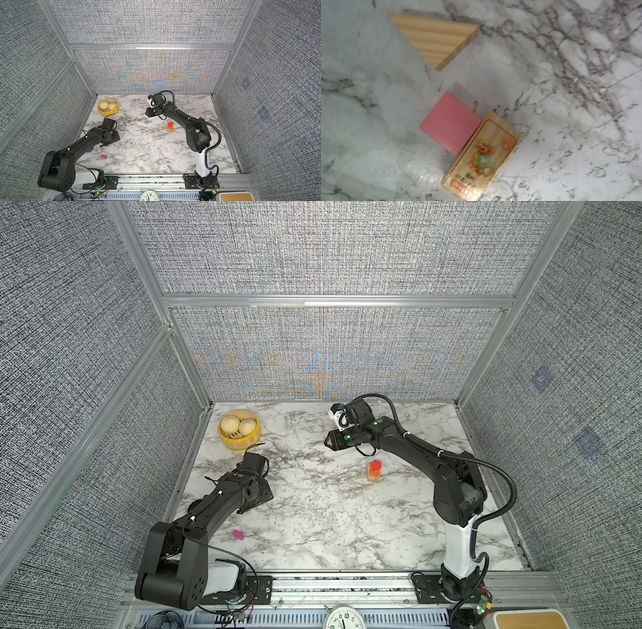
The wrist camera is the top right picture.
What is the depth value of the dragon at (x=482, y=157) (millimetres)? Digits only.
119

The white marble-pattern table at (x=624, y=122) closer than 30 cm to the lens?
Yes.

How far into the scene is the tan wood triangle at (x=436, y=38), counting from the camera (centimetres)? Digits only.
11.8

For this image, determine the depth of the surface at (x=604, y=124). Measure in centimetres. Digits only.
12.9

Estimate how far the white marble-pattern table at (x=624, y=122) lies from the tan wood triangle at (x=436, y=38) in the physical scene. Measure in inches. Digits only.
6.1

